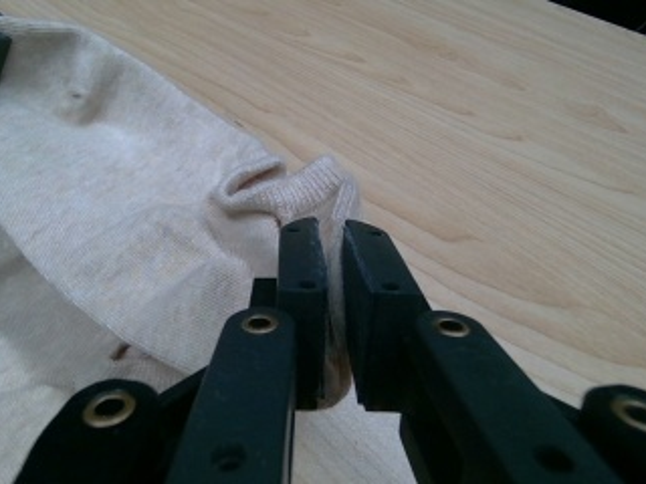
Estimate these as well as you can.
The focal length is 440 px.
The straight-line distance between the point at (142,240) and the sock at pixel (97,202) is 2.5 cm.
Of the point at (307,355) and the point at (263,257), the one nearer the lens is the point at (307,355).
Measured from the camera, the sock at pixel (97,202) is 12.1 cm away.
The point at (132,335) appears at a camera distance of 9.3 cm.
